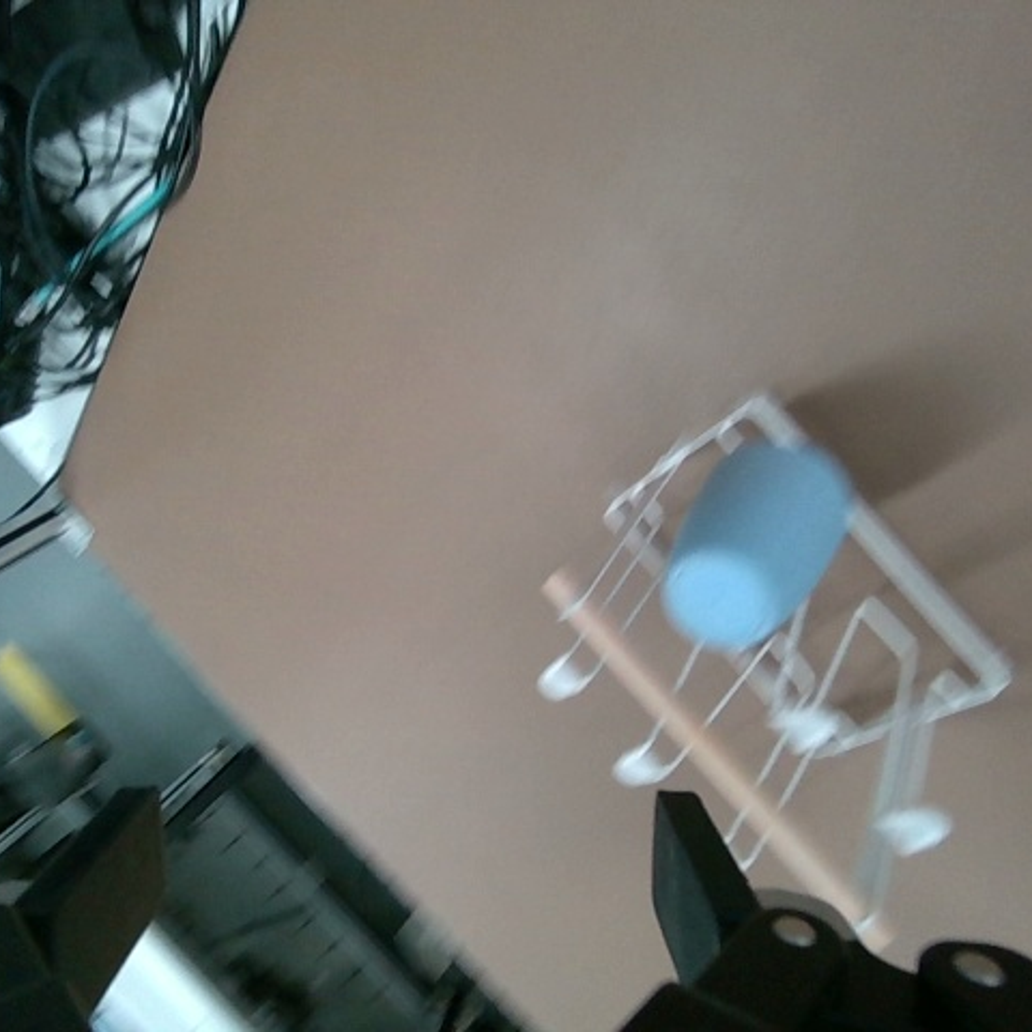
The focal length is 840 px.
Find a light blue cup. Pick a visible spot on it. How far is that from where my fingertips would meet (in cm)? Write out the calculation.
Where the fingertips would meet: at (408, 840), depth ~ 16.4 cm
Light blue cup: at (762, 536), depth ~ 37.4 cm
Forward = object depth - fingertip depth = 37.4 - 16.4 = 21.0 cm
Right of the fingertips ~ 14.6 cm
Down from the fingertips ~ -5.7 cm
Distance = sqrt(forward**2 + right**2 + down**2) = sqrt(21.0**2 + 14.6**2 + (-5.7)**2) = 26.2 cm
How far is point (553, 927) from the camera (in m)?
0.875
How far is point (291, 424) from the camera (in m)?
0.713
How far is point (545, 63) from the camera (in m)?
0.463
